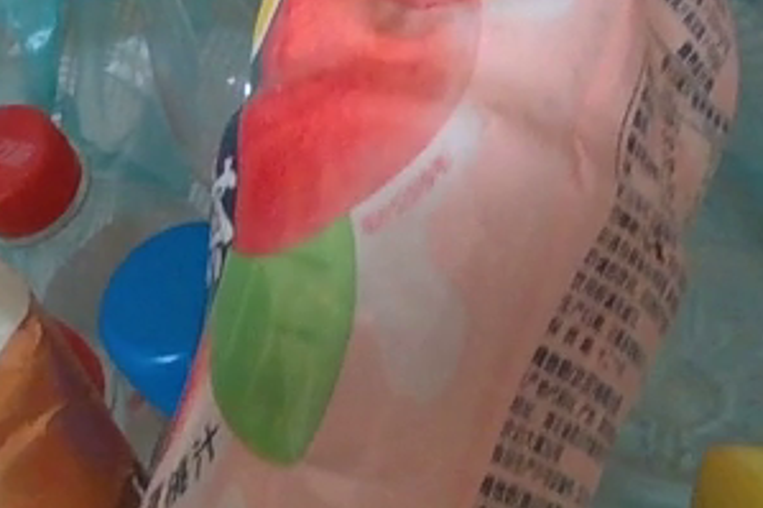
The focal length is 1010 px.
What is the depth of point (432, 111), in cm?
10.7
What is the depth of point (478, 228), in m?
0.102
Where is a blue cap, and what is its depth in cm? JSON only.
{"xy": [154, 302], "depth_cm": 16.3}
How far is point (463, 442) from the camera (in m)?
0.099
